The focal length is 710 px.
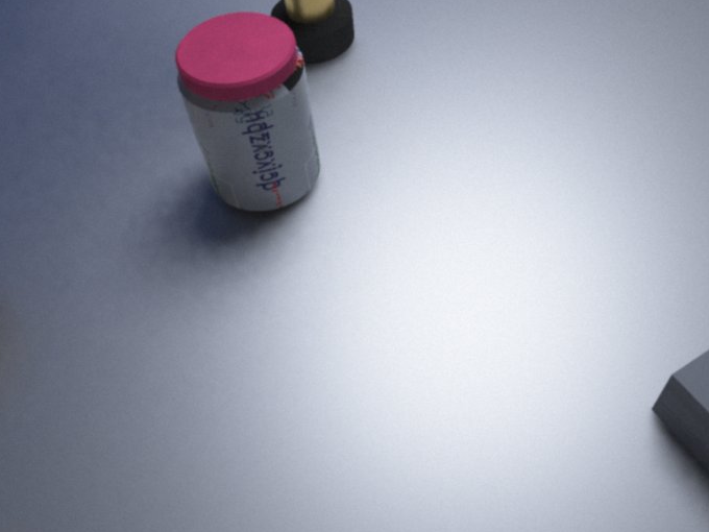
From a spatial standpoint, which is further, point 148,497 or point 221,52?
point 221,52

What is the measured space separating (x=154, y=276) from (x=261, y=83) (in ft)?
0.548

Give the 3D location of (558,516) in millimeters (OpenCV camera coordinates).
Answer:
(117, 143, 406)

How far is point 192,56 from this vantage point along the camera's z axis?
480 millimetres

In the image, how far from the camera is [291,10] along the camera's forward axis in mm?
643

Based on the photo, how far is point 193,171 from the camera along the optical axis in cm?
59.3

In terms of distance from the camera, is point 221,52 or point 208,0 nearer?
point 221,52

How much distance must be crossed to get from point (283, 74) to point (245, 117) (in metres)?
0.038

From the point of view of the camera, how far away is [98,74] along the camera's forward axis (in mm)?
680

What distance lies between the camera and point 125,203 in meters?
0.577

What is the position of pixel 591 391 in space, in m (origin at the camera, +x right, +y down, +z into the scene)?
(0.151, 0.080, 0.449)

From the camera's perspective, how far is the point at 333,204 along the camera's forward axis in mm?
560

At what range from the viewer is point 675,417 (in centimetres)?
41.9

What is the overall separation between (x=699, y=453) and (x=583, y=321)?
108 millimetres

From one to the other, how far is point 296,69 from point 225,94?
56 mm

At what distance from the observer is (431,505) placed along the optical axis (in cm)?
41.6
